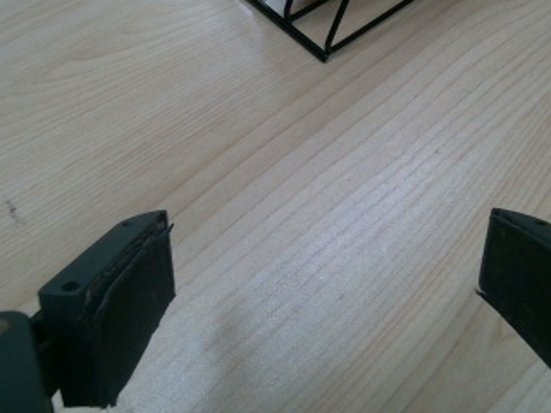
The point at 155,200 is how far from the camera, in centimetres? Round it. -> Somewhere near 16 centimetres.
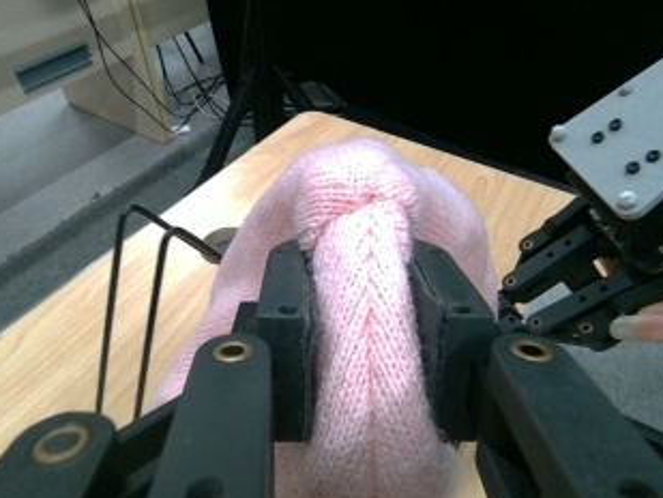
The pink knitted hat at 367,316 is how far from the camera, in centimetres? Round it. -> Somewhere near 9 centimetres.
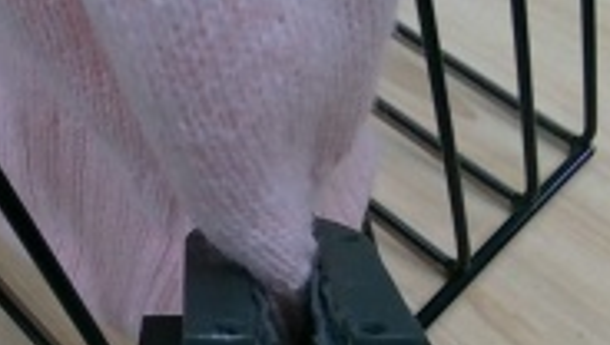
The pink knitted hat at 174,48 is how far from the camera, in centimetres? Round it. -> Somewhere near 7 centimetres.
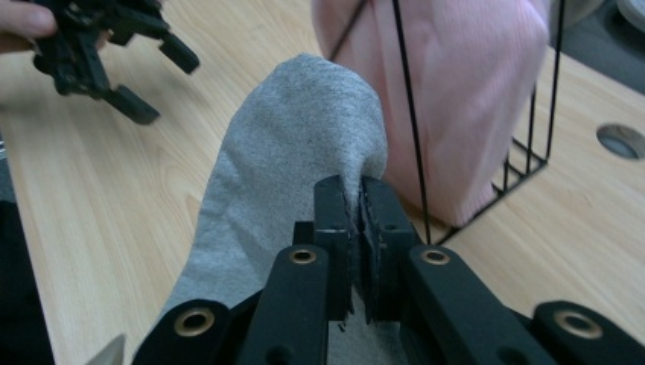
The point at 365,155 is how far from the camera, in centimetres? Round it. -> Somewhere near 12 centimetres.
